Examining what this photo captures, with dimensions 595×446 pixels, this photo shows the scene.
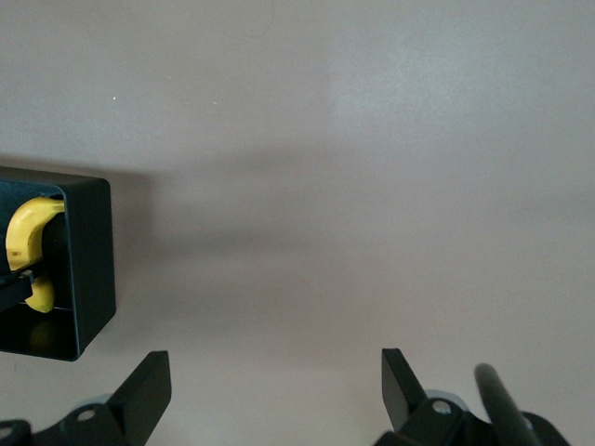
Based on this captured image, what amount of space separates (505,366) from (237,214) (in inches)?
17.96

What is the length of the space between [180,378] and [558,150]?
64.6cm

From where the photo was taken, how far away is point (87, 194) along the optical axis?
0.462m

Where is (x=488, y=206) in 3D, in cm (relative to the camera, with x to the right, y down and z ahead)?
(24.9, -2.3, 47.2)

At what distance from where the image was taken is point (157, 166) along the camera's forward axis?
503mm

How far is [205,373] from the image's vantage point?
0.588 m

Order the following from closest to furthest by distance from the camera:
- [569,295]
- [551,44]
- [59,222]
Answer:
[551,44] < [569,295] < [59,222]

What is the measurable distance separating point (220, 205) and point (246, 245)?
68 mm

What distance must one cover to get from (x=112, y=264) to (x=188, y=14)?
14.50 inches

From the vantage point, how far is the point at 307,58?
0.446m

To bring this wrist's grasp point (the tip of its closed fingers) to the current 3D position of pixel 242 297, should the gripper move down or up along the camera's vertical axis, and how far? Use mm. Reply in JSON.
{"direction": "down", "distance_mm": 51}

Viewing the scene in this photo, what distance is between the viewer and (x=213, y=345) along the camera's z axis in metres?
0.572

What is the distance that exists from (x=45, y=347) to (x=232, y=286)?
0.890 feet

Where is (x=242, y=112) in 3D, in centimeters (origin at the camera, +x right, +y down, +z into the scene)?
(-7.6, -14.6, 47.1)

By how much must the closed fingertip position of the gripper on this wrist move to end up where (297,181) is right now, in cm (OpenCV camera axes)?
(0.8, -11.8, 32.5)

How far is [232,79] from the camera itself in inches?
18.16

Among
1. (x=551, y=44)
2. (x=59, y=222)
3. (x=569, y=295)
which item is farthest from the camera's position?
(x=59, y=222)

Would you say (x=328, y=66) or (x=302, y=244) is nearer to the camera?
(x=328, y=66)

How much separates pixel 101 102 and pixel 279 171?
260mm

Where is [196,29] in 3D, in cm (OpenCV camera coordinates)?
(-13.0, -24.6, 44.9)

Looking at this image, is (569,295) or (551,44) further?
(569,295)

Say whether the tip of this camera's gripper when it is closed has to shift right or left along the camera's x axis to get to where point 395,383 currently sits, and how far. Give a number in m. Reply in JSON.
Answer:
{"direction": "right", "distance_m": 0.044}

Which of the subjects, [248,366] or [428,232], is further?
[248,366]

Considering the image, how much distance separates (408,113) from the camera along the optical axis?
1.482 ft

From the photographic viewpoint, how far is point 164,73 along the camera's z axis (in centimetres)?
46.8

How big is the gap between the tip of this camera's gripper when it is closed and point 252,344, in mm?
426

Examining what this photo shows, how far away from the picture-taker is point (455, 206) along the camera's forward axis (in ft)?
1.564
